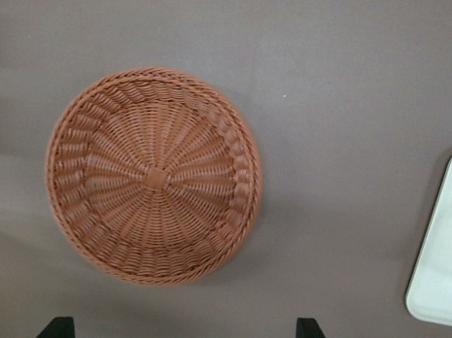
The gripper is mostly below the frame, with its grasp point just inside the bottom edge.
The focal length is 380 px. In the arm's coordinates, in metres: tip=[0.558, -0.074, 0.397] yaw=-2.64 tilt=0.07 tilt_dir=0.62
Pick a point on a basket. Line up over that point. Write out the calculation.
Basket: pixel (154, 171)
Where the gripper would land: (225, 193)
Gap right in the picture ≈ -0.103 m
Gap up in the picture ≈ 0.031 m
Picture right, in the arm's axes = (cos(yaw), sin(yaw)) = (cos(-2.64), sin(-2.64)) = (-0.877, -0.481)
Picture up, in the arm's axes = (-sin(yaw), cos(yaw)) = (0.481, -0.877)
Move = gap right * picture right + gap up * picture up = -0.103 * (-0.877, -0.481) + 0.031 * (0.481, -0.877) = (0.105, 0.022) m
New position = tip + move = (0.558, -0.074) + (0.105, 0.022) = (0.663, -0.052) m
Length of the move = sqrt(0.105^2 + 0.022^2) = 0.107 m
Already lined up (within 0.02 m)? 0.107 >= 0.02, so no
